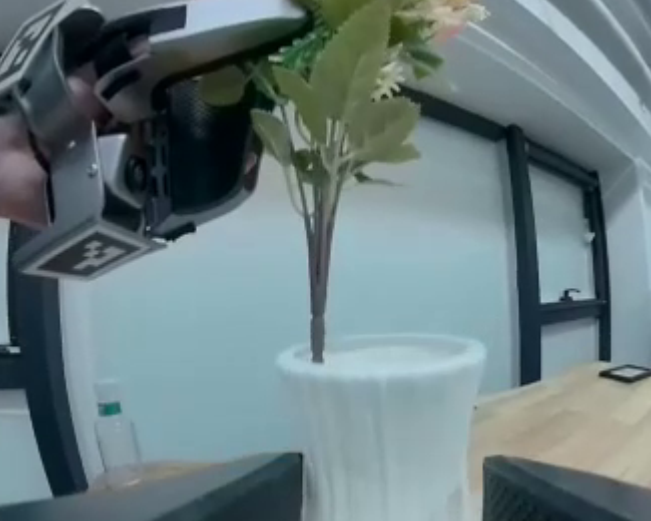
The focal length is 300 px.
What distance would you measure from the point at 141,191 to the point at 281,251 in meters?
0.765

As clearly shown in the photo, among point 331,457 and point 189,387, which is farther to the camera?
point 189,387

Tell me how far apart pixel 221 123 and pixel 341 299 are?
0.814m

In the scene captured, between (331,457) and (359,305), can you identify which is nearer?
(331,457)

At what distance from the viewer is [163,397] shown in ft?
2.464

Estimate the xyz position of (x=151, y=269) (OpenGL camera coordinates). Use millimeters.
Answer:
(-476, -13, -802)

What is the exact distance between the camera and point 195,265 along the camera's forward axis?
33.01 inches

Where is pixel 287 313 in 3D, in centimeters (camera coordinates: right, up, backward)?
(-11.5, -15.4, -89.2)

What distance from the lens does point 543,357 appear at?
48.40 inches

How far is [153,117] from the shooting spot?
0.532ft

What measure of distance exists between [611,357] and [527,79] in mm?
1760

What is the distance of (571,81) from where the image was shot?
1102 millimetres

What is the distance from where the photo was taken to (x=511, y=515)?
0.056m

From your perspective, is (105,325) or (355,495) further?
(105,325)

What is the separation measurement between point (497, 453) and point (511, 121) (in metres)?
1.401

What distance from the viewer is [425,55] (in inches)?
5.34

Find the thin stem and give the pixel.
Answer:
[319, 275]

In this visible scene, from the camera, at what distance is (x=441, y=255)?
3.609 feet
